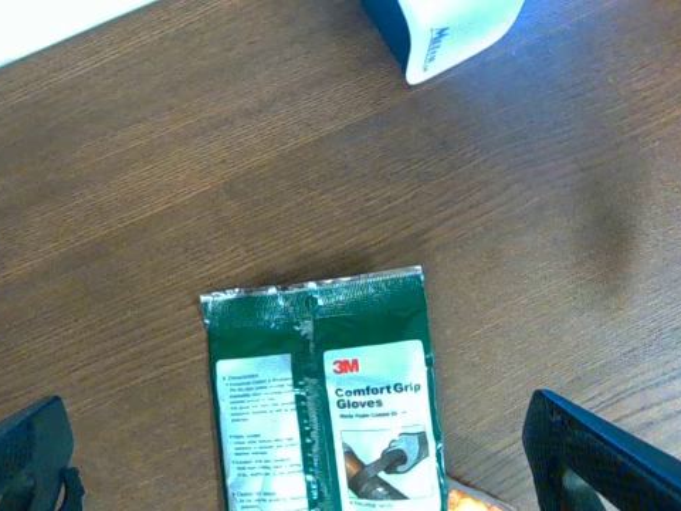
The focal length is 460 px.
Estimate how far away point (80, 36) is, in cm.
33.8
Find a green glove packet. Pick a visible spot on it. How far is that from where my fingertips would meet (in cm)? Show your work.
Where the fingertips would meet: pixel (296, 419), depth ≈ 9.5 cm
Green glove packet: pixel (321, 389), depth ≈ 28.0 cm
Ahead = object depth - fingertip depth = 28.0 - 9.5 = 18.5 cm
Right of the fingertips ≈ 1.3 cm
Down from the fingertips ≈ 4.7 cm
Straight-line distance = sqrt(ahead^2 + right^2 + down^2) = sqrt(18.5^2 + 1.3^2 + 4.7^2) = 19.1 cm
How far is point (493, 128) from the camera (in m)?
0.327
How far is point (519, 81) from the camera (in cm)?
33.3
